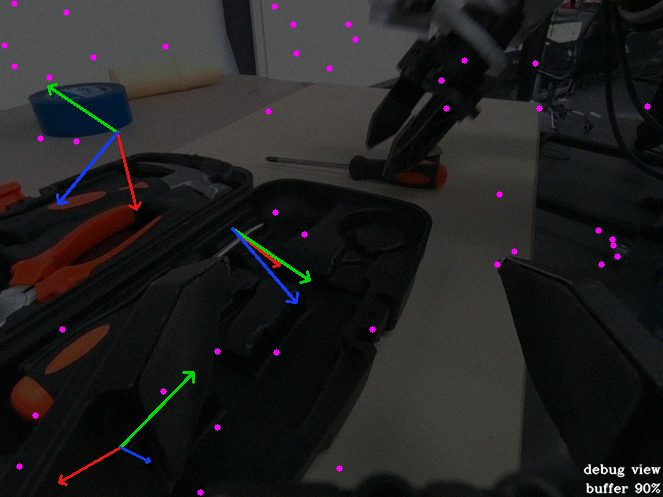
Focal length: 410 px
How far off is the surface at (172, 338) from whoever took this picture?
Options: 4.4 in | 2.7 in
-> 2.7 in
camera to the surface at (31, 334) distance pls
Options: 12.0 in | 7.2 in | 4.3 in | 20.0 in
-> 7.2 in
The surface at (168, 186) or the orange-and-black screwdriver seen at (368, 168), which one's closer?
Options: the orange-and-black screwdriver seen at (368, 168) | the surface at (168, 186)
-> the surface at (168, 186)
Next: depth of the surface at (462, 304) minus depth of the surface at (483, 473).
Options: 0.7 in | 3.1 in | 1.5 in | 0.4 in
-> 3.1 in
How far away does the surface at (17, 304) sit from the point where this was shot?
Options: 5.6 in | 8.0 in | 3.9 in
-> 8.0 in
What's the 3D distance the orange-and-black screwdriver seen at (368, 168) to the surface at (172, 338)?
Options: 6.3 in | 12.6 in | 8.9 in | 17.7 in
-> 12.6 in
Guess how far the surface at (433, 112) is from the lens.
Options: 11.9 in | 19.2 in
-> 11.9 in
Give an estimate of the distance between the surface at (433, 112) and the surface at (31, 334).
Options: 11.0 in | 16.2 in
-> 11.0 in
